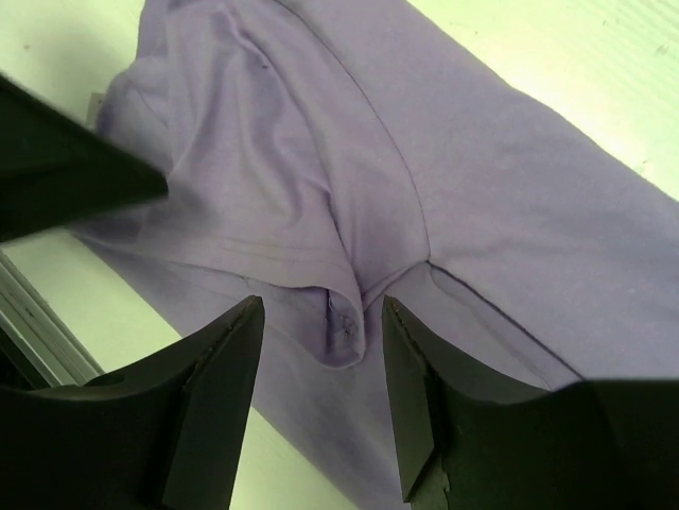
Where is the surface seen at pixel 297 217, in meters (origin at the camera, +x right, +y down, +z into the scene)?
(-0.025, -0.026, 0.242)

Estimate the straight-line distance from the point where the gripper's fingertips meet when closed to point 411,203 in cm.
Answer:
9.6

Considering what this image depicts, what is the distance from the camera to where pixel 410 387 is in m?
0.094

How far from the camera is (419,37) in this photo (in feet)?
0.716

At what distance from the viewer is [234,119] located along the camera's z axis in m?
0.253

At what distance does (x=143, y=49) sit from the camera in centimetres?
27.0

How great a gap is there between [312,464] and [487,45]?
25.1 centimetres

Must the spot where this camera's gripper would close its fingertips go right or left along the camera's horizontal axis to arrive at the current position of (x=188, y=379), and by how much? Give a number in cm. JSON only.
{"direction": "left", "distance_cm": 2.2}

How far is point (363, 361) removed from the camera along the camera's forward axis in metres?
0.234

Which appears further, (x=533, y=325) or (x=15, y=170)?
(x=533, y=325)

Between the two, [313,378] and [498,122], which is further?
[313,378]

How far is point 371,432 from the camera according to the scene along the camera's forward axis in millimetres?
235

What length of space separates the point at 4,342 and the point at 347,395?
27.1cm

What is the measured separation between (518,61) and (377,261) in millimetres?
123

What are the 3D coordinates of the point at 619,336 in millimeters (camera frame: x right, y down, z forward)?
(133, 36, 196)

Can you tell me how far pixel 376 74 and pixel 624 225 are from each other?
146mm

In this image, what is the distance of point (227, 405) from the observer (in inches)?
4.03

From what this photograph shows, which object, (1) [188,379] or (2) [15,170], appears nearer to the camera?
(1) [188,379]

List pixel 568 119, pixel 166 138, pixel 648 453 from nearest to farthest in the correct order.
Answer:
pixel 648 453, pixel 568 119, pixel 166 138

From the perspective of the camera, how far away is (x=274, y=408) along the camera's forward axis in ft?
0.828

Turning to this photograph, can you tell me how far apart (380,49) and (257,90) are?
7.6 centimetres

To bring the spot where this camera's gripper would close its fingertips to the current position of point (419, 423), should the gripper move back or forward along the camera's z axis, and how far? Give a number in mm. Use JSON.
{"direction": "back", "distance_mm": 66}

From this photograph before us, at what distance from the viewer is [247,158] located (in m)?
0.251

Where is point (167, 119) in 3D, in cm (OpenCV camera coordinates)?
(-11.2, -9.2, 26.7)

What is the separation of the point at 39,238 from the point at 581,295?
1.174 feet

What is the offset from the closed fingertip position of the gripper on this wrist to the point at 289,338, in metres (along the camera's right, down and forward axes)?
(-0.024, 0.029, 0.095)

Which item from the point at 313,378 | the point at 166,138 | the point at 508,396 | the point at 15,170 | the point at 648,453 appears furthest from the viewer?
the point at 166,138
